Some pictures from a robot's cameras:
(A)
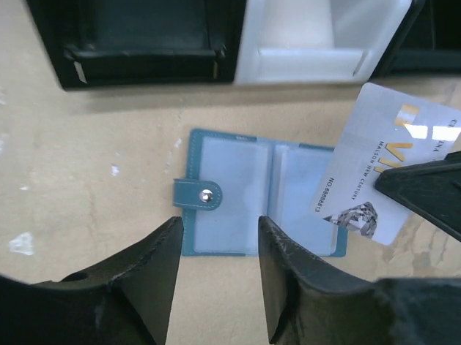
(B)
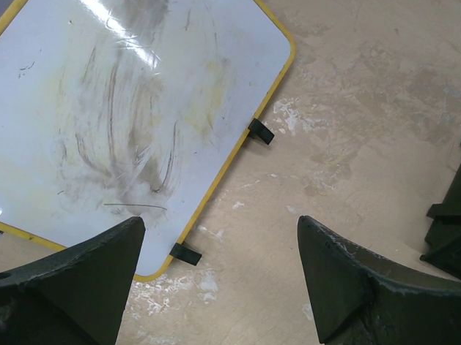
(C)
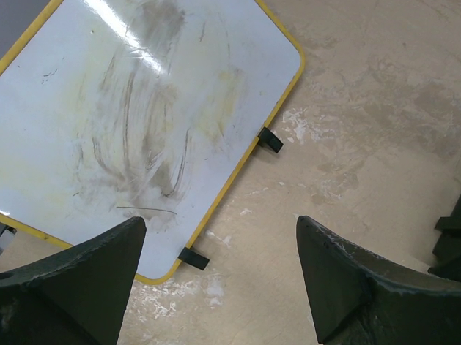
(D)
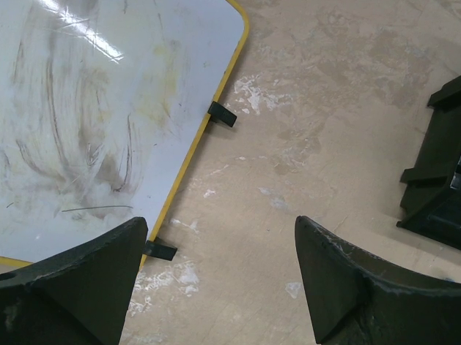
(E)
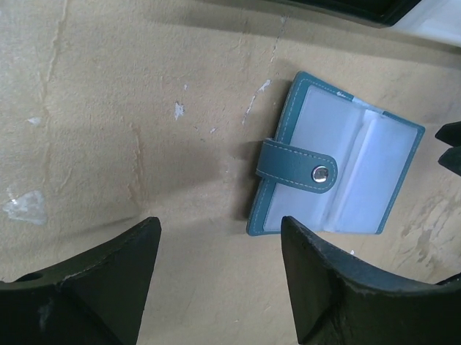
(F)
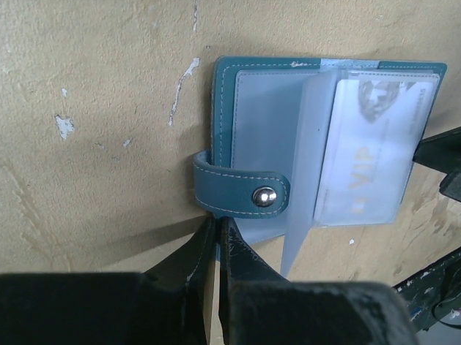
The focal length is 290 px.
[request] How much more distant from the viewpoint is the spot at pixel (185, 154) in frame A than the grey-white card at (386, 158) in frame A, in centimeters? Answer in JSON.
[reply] {"answer_cm": 7.9}
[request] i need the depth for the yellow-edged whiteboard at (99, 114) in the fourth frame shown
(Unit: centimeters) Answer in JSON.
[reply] {"answer_cm": 23.8}
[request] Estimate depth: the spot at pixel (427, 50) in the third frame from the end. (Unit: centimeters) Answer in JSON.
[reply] {"answer_cm": 31.7}
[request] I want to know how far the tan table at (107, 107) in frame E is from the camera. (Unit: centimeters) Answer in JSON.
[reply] {"answer_cm": 13.5}
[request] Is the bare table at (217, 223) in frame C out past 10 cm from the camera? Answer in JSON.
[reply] {"answer": true}
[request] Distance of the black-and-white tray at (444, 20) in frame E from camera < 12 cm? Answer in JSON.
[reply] {"answer": false}
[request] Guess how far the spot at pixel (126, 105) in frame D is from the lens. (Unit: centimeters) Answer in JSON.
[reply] {"answer_cm": 24.8}
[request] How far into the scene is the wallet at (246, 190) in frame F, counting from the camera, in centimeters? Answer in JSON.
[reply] {"answer_cm": 11.8}
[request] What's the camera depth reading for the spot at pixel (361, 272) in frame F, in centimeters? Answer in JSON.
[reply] {"answer_cm": 25.4}
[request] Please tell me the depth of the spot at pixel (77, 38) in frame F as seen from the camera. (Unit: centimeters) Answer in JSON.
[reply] {"answer_cm": 9.7}
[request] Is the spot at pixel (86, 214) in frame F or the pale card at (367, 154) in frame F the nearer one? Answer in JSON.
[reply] {"answer": "spot at pixel (86, 214) in frame F"}
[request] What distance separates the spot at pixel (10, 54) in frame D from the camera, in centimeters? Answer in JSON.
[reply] {"answer_cm": 20.5}
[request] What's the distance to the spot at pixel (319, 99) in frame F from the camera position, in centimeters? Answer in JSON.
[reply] {"answer_cm": 14.3}
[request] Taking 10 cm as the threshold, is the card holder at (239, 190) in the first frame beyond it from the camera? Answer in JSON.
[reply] {"answer": true}
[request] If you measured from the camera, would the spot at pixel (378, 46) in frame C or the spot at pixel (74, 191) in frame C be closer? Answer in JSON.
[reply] {"answer": "spot at pixel (74, 191) in frame C"}
